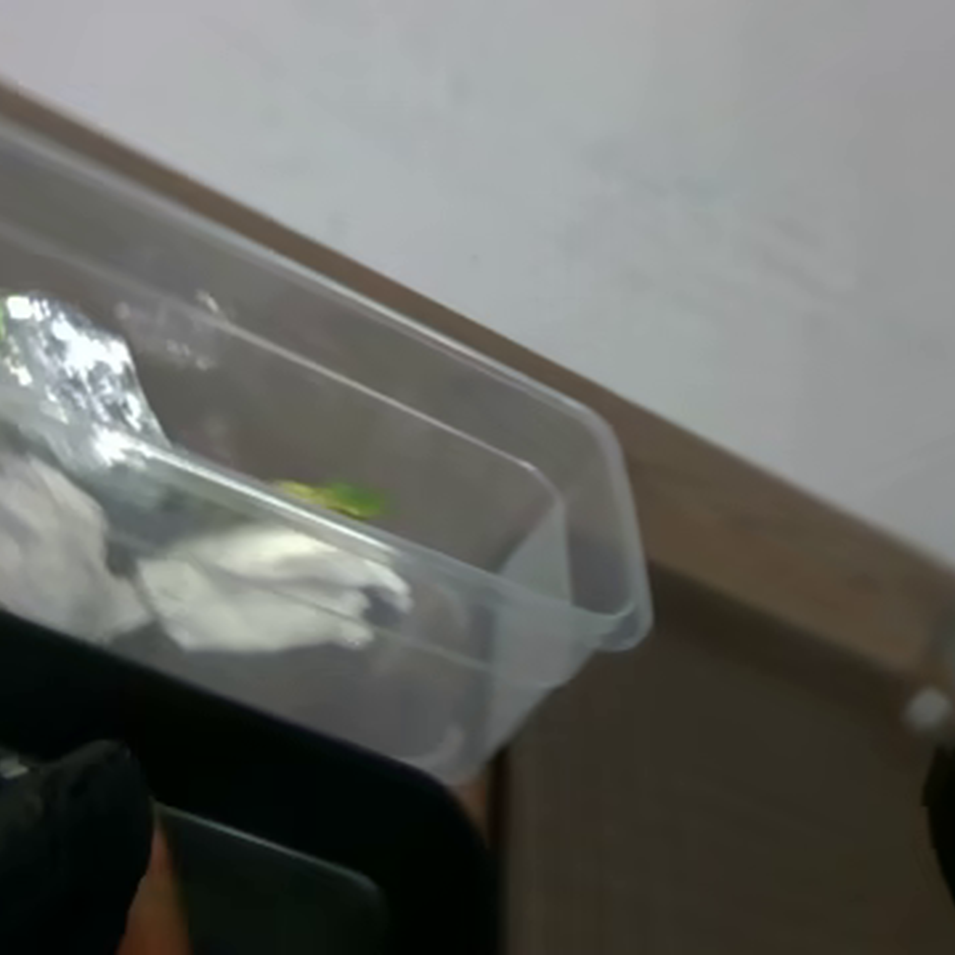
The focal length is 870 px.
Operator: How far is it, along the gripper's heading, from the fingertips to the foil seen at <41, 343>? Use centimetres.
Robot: 21.9 cm along the approach axis.
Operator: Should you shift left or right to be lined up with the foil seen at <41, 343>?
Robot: From what I can see, left.
